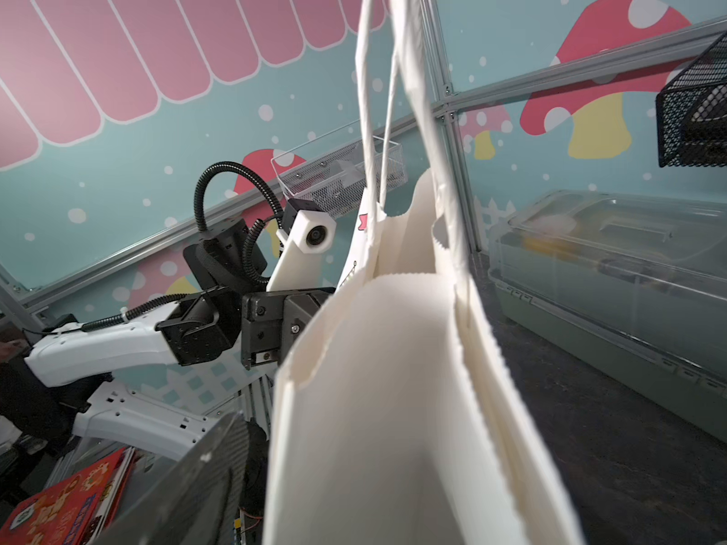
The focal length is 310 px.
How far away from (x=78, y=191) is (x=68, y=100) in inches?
5.86

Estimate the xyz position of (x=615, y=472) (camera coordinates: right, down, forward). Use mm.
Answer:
(332, 245, 414)

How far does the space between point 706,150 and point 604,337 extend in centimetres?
24.8

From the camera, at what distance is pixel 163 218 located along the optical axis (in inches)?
24.78

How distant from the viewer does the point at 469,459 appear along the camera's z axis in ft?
0.20

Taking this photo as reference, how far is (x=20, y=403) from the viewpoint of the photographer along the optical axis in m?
0.37

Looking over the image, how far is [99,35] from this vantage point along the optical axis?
0.52 metres

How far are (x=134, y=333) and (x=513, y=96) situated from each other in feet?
2.52

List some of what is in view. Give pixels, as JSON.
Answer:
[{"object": "bag", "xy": [391, 401]}]

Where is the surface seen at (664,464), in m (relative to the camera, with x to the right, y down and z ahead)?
(0.386, 0.229, 0.404)

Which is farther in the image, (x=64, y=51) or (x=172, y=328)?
(x=64, y=51)

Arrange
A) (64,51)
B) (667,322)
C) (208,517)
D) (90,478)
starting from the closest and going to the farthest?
(208,517)
(667,322)
(64,51)
(90,478)

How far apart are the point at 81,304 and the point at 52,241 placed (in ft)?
0.40

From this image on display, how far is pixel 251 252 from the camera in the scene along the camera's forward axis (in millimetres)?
334

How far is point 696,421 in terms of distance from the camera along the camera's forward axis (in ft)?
1.35

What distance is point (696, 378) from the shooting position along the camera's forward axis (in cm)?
36.7

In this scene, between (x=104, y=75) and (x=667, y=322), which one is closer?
(x=667, y=322)

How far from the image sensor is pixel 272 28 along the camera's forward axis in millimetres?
618
